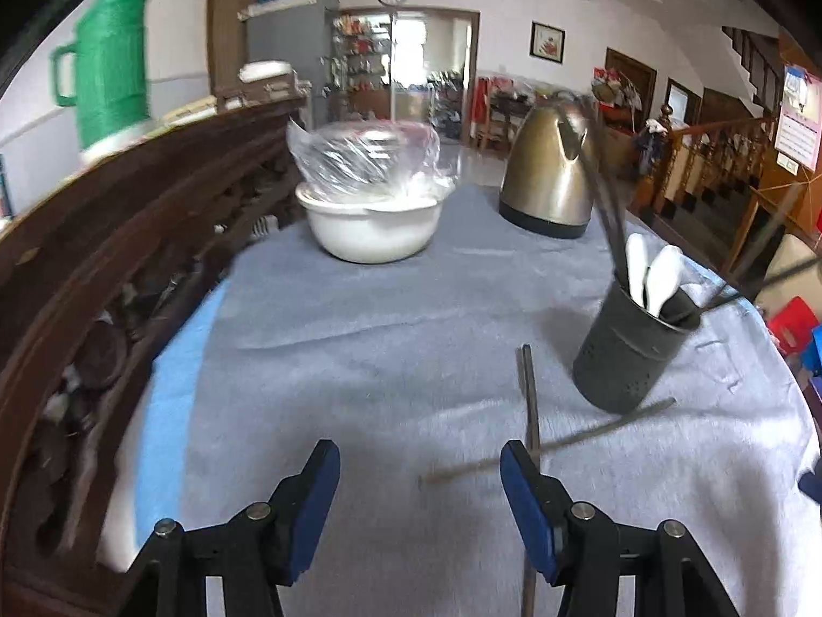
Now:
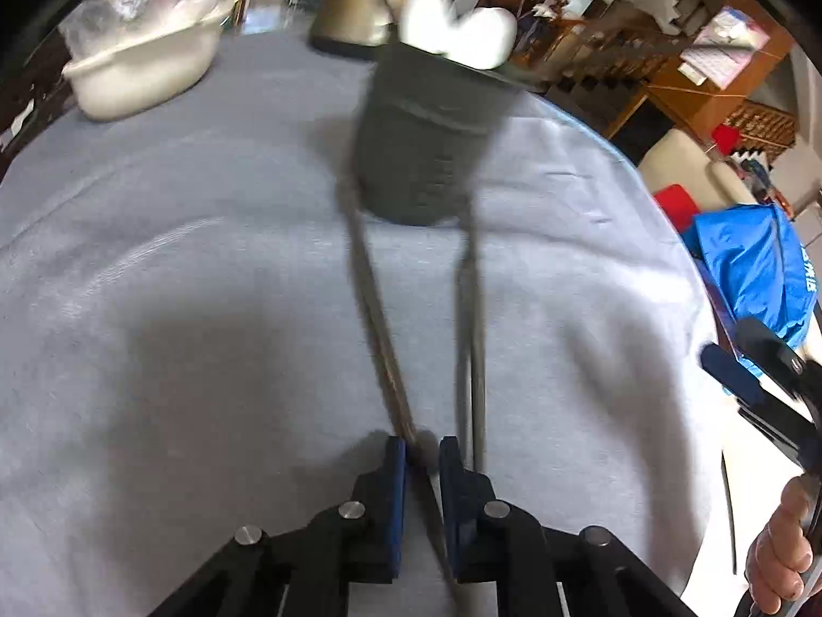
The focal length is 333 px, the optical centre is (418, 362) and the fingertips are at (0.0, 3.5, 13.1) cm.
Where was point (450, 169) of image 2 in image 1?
[645, 381]
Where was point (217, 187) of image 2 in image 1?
[487, 368]
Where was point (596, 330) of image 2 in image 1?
[724, 480]
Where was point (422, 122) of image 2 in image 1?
[635, 352]
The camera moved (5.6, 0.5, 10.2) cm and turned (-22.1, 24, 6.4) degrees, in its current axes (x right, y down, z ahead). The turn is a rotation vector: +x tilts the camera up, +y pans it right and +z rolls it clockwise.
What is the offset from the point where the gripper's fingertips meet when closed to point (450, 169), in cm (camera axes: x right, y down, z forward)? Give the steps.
Match in image 1: (645, 381)
Lens distortion: too large to triangulate
Depth ≈ 14.7 cm
Right of the camera ≈ 1.6 cm
Down from the camera ≈ -9.7 cm
Offset = (right, down, depth) - fingertips = (1.6, -9.7, 14.7) - (0.0, 3.5, 13.1) = (1.6, -13.2, 1.6) cm
If I closed now, would that point be between the fingertips? no
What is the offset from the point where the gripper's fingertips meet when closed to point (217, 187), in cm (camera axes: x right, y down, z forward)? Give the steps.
Match in image 1: (487, 368)
Lens distortion: too large to triangulate
Depth ≈ 14.7 cm
Right of the camera ≈ -11.7 cm
Down from the camera ≈ -10.2 cm
Offset = (right, down, depth) - fingertips = (-11.7, -10.2, 14.7) - (0.0, 3.5, 13.1) = (-11.7, -13.7, 1.6) cm
If I closed now, would that point be between the fingertips? no
